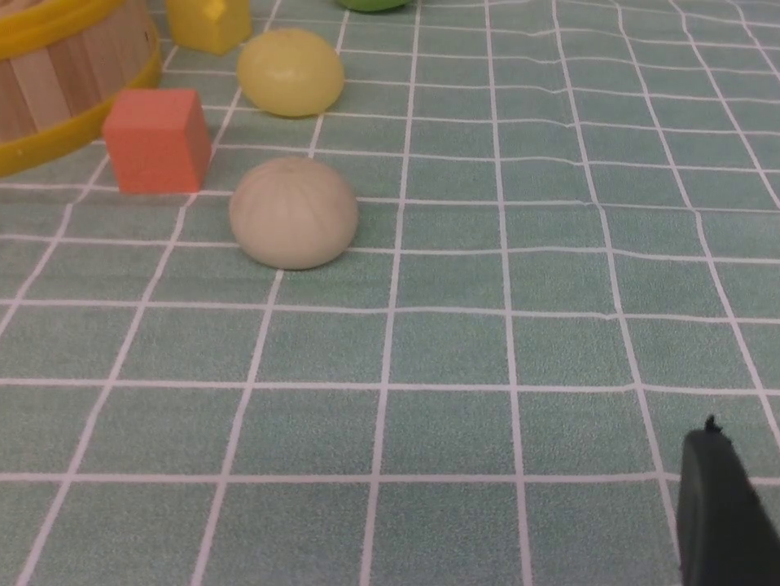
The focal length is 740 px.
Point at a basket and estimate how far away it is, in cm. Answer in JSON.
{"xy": [54, 51], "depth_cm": 34.3}
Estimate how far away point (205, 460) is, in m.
0.246
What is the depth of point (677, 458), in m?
0.255
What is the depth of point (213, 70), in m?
0.447
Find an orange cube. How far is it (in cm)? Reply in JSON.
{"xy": [155, 131], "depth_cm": 33.0}
